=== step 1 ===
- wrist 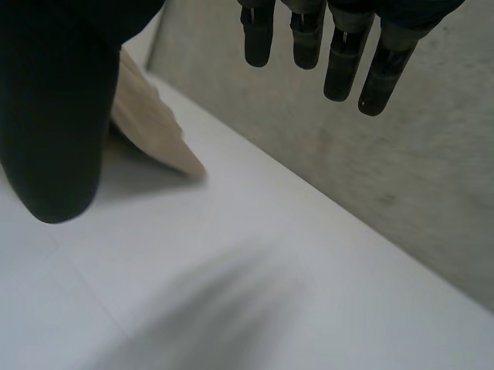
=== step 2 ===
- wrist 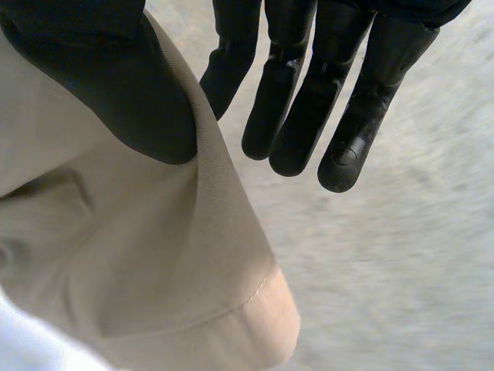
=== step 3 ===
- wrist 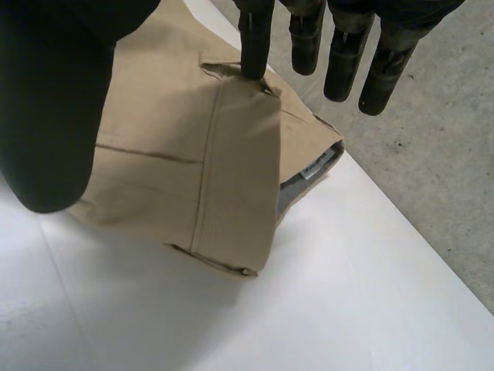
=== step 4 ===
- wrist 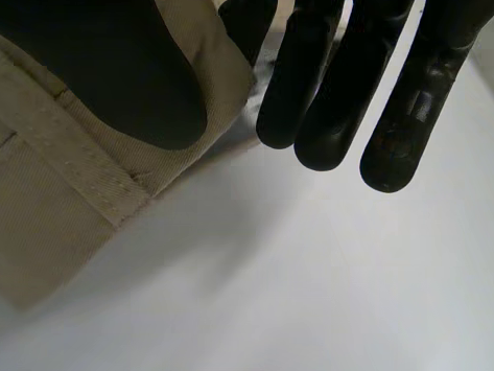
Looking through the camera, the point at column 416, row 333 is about 10 inches away.
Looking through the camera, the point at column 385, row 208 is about 11 inches away.
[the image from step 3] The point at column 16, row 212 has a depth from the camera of 6 inches.
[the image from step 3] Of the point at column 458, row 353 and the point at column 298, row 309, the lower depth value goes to the point at column 298, row 309.
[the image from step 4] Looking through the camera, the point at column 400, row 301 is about 10 inches away.
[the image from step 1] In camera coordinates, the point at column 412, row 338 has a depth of 15 inches.
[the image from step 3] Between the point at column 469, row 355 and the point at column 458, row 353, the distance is 1 inch.
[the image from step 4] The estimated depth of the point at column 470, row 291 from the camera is 12 inches.
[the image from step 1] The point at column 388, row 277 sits 19 inches from the camera.
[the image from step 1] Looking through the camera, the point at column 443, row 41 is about 21 inches away.
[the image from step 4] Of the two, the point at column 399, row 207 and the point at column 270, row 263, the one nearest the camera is the point at column 270, row 263.
